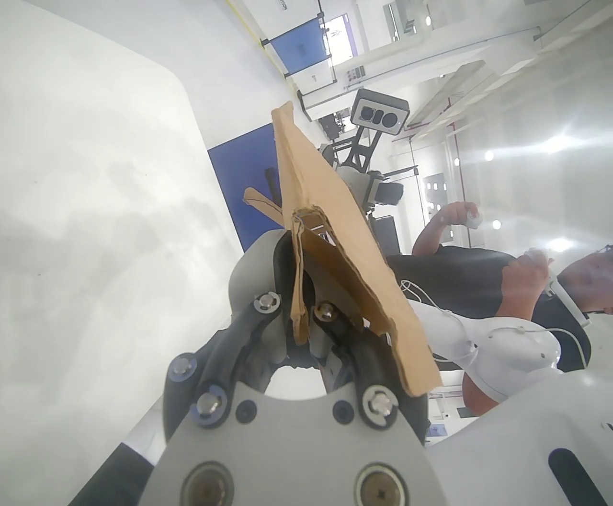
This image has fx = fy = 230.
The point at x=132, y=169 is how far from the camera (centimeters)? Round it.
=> 38
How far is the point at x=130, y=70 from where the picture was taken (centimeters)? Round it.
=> 41
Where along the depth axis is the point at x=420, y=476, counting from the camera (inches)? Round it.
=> 2
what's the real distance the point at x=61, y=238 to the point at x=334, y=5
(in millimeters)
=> 7076
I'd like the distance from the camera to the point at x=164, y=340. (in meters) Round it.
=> 0.37
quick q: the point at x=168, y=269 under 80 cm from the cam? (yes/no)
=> Yes
